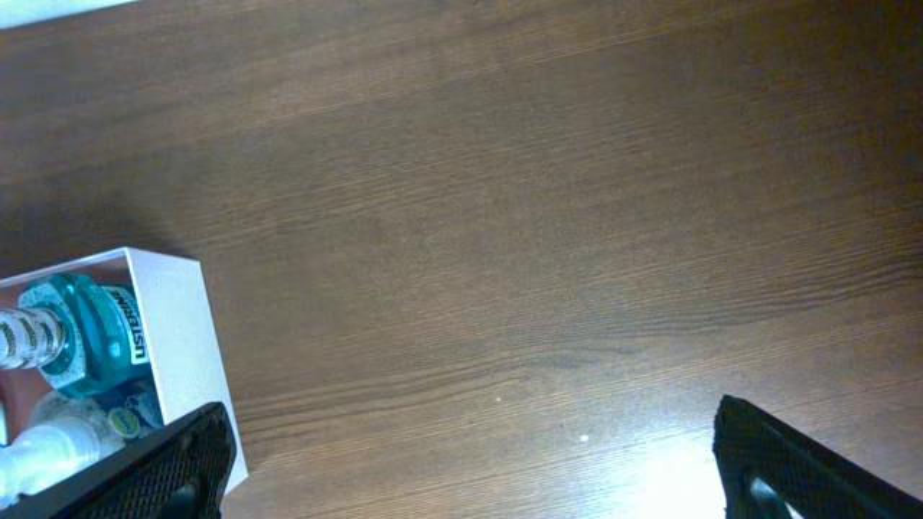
With the gripper as reference, the teal mouthwash bottle sits to the left.
The along-axis distance from the fingertips to the teal mouthwash bottle works out to 16 centimeters.
